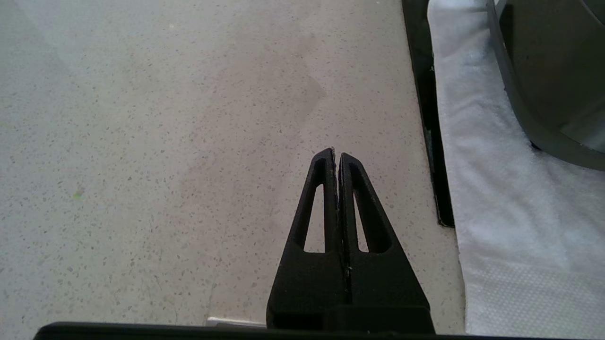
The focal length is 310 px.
point (7, 206) camera range: 287 mm
depth of point (94, 264): 264 mm
depth at point (30, 22): 421 mm
point (390, 145) observed depth: 345 mm
point (24, 80) camera depth: 367 mm
